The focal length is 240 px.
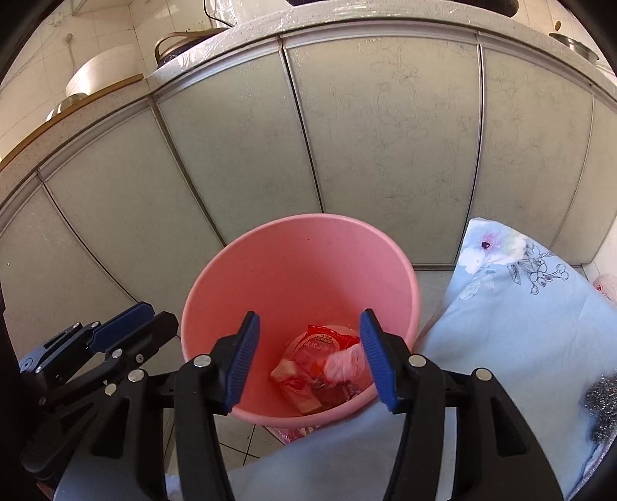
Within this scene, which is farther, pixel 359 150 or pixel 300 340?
pixel 359 150

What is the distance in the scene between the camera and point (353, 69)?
34.3cm

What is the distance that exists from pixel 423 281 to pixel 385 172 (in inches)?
14.96

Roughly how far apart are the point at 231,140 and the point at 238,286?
403mm

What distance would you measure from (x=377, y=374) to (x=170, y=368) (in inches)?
26.33

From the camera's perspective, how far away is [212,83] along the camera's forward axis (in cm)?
39.9

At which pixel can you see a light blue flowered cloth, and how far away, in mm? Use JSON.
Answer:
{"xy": [501, 328], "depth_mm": 139}

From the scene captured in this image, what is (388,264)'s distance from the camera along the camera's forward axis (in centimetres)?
22.2

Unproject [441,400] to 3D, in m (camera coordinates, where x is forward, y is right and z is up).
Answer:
(0.053, 0.040, -0.044)

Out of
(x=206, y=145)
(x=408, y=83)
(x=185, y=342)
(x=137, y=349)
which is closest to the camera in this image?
(x=137, y=349)

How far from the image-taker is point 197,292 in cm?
23.1

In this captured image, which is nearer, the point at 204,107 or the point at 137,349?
the point at 137,349

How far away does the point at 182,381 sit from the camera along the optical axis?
64 mm

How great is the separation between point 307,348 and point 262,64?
0.55m

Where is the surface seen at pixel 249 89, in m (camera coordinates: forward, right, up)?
(0.406, -0.128, 0.354)

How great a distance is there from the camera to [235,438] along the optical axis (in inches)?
19.36

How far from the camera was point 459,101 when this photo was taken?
328 mm

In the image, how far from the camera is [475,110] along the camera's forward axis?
32.8 cm

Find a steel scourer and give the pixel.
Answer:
(601, 408)
